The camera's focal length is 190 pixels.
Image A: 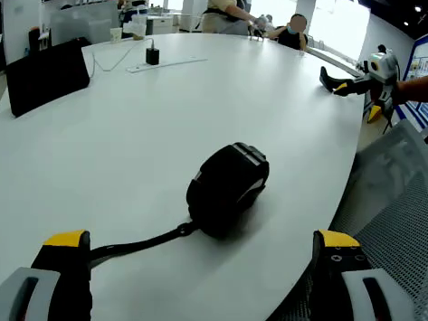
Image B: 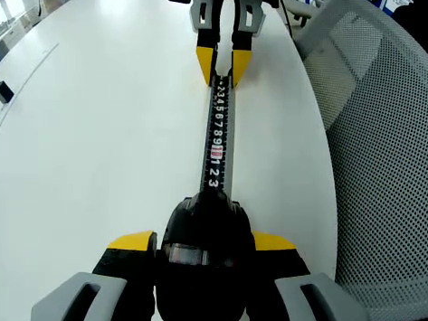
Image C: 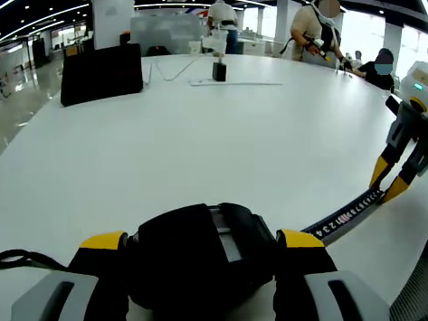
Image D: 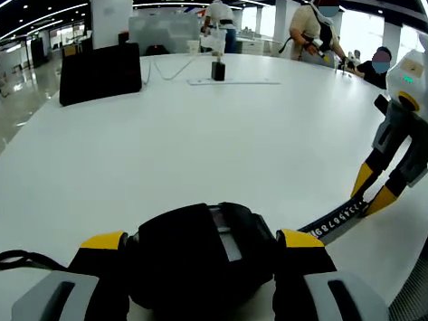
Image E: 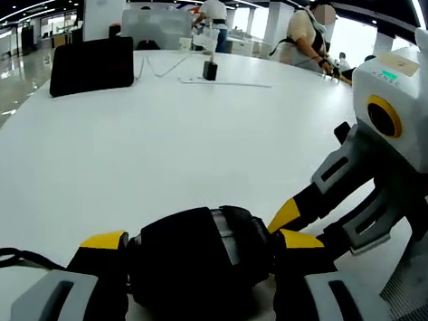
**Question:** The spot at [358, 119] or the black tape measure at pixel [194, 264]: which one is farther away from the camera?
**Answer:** spot at [358, 119]

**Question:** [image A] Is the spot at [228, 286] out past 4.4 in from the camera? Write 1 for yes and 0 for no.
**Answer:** 1

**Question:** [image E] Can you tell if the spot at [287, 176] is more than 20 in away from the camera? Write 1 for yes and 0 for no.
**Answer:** 0

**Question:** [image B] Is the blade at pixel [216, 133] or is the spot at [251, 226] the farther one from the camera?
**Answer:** blade at pixel [216, 133]

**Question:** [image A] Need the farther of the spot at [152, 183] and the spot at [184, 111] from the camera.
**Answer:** spot at [184, 111]

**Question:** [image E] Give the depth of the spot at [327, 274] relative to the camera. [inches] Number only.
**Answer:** 2.4

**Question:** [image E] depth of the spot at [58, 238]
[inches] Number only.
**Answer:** 5.2

